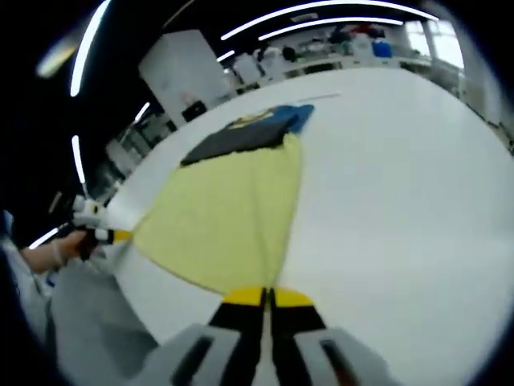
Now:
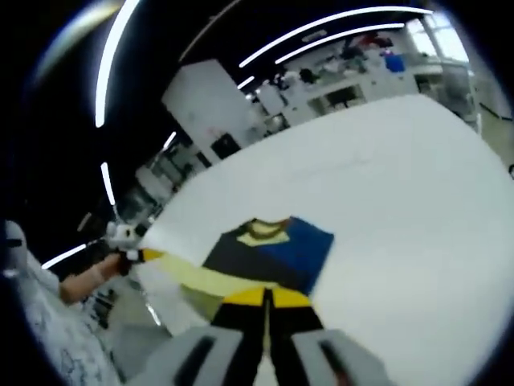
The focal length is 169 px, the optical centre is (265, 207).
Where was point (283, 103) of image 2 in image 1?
[259, 73]
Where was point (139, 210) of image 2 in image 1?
[108, 186]
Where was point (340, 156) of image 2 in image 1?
[310, 95]
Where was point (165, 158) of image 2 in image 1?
[136, 132]
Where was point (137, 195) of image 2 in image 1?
[107, 171]
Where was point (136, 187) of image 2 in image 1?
[105, 163]
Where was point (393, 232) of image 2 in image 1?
[369, 132]
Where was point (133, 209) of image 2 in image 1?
[103, 185]
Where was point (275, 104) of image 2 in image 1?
[252, 73]
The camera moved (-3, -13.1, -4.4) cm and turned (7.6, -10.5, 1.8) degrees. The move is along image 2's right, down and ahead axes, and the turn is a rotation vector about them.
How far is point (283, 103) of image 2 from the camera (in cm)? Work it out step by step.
In image 1: (259, 73)
Lens distortion: too large to triangulate
Estimated depth ~ 212.2 cm
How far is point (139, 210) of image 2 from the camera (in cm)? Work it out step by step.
In image 1: (108, 186)
Lens distortion: too large to triangulate
Estimated depth ~ 432.7 cm
